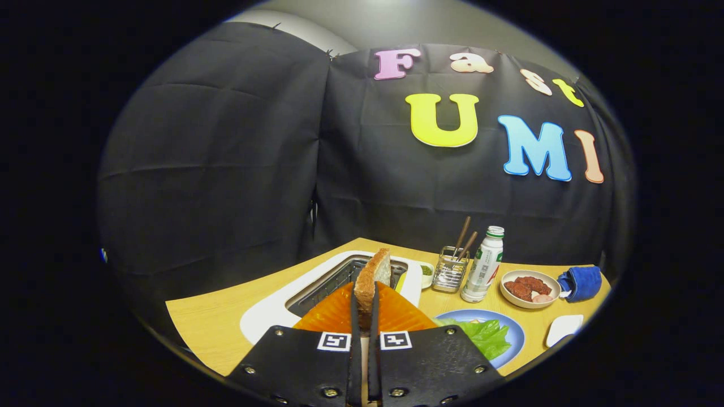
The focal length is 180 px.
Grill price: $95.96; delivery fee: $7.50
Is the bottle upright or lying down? The bottle is standing upright.
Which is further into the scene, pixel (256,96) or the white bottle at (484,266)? Pixel (256,96).
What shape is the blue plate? Round.
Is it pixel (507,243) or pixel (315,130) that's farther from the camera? Pixel (315,130).
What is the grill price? The grill price is $95.96.
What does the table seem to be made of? The table seems to be made of light-coloured wood.
